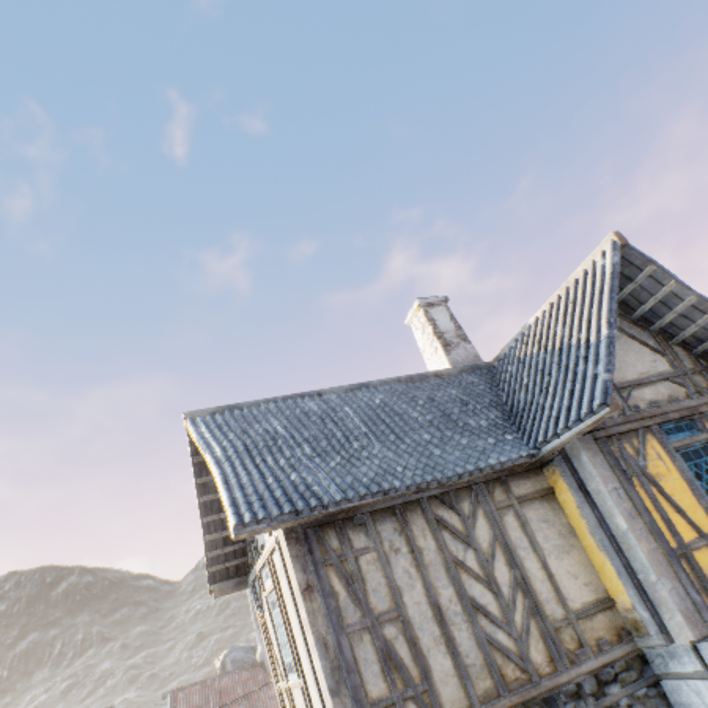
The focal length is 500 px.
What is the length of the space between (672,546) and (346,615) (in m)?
4.81

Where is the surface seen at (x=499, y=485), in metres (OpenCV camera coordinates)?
(2.32, 2.17, 8.19)

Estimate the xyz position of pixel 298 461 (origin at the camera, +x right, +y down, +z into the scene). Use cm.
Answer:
(-91, 175, 783)

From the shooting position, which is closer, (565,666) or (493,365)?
(565,666)

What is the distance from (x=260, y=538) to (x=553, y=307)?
7290 mm

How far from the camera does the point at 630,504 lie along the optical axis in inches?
300

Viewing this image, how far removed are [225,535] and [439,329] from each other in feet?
23.5

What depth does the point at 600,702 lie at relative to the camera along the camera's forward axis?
7.20m

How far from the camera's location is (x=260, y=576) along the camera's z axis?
851 centimetres

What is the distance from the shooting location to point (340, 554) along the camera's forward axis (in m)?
6.74

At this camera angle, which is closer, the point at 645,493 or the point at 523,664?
the point at 523,664

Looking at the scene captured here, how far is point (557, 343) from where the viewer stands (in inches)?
370

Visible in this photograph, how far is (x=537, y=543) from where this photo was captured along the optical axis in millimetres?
7733

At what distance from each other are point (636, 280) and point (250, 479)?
25.1 feet

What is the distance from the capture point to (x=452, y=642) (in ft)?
21.3

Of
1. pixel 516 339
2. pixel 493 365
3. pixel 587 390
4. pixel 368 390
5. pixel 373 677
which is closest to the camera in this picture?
pixel 373 677

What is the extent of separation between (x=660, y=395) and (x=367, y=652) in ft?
21.7

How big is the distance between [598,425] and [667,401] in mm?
1784

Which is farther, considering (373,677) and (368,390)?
(368,390)

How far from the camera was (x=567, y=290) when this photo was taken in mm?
10263

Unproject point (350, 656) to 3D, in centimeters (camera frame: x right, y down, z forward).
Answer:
(-6, 383, 601)

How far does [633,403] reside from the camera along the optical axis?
28.9 ft

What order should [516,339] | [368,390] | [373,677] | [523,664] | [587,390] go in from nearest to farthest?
1. [373,677]
2. [523,664]
3. [587,390]
4. [368,390]
5. [516,339]
